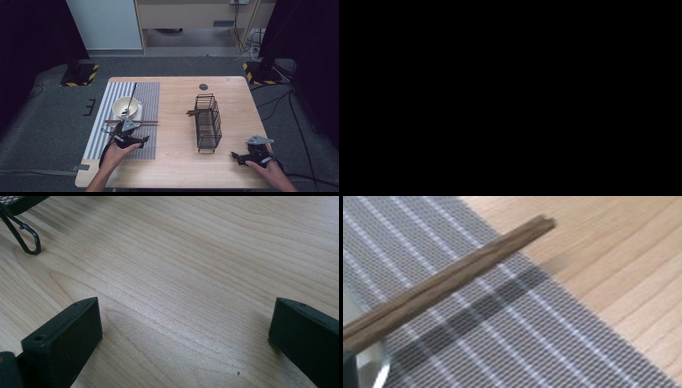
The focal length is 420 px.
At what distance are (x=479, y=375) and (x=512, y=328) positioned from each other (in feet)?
0.08

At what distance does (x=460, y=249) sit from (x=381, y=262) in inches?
1.50

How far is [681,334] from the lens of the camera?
0.575 ft

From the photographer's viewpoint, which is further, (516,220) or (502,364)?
(516,220)

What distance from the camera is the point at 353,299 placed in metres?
0.18

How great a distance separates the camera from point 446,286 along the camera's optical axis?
0.582ft

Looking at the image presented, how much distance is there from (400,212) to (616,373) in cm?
13.7

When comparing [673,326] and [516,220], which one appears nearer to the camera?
[673,326]

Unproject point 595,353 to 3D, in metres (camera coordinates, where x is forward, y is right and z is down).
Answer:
(0.169, 0.034, 0.025)

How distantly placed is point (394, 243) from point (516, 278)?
0.209 ft

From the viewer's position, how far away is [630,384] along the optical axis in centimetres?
16.0

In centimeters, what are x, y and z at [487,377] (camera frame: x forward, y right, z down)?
(16.2, -1.0, 3.3)

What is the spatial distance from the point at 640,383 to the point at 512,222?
0.339 feet

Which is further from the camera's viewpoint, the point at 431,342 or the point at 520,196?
the point at 520,196

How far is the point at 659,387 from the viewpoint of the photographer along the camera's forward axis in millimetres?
160

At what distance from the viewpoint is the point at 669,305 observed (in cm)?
18.5

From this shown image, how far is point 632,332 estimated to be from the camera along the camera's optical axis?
0.18 meters

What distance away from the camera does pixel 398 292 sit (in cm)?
18.9

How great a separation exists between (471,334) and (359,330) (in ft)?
0.15

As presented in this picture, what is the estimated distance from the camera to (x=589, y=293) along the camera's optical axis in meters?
0.19

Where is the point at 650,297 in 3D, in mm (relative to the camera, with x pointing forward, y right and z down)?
(188, 61, 3)
